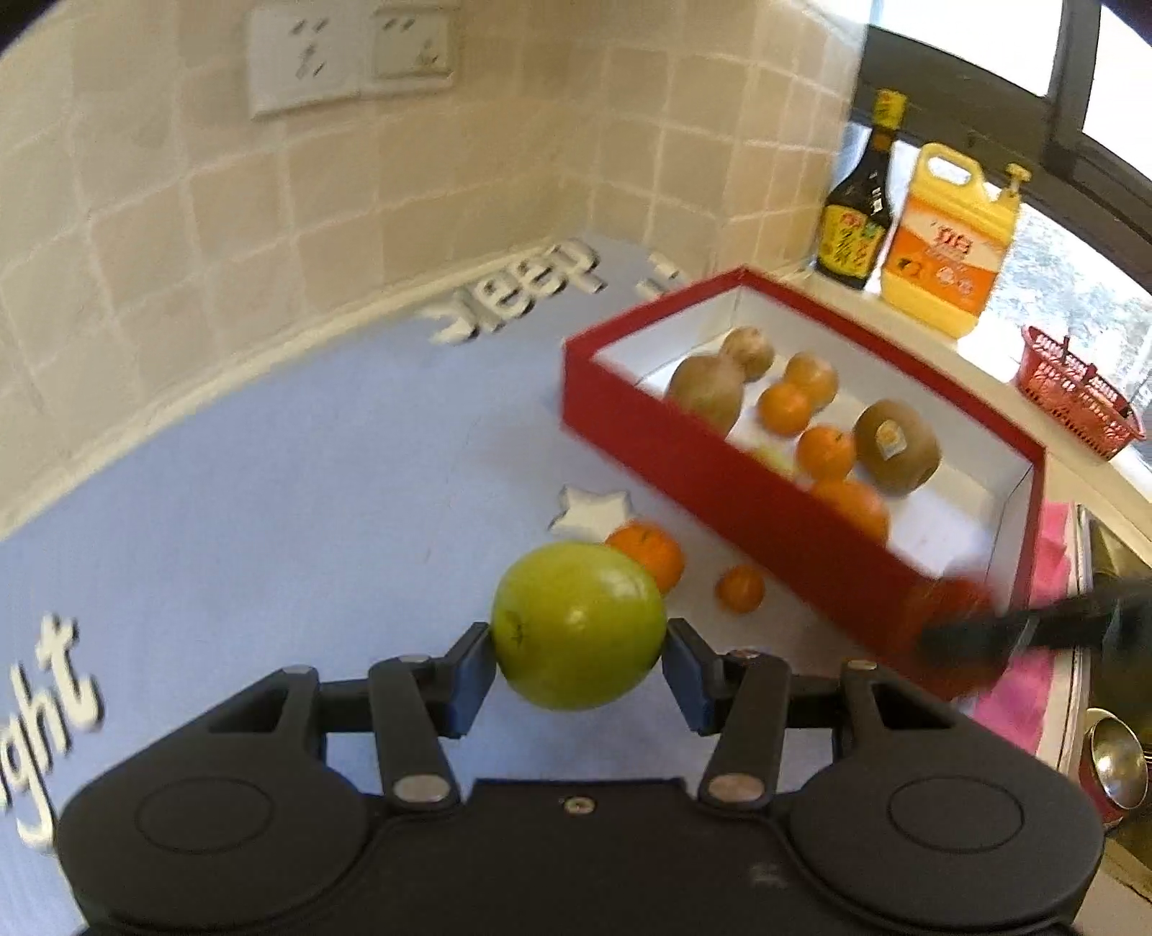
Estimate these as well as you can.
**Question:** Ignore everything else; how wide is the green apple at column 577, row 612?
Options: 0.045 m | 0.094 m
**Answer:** 0.045 m

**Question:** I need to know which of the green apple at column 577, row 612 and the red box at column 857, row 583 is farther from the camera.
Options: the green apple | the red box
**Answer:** the red box

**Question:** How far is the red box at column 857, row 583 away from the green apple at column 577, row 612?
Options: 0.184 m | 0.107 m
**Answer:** 0.184 m

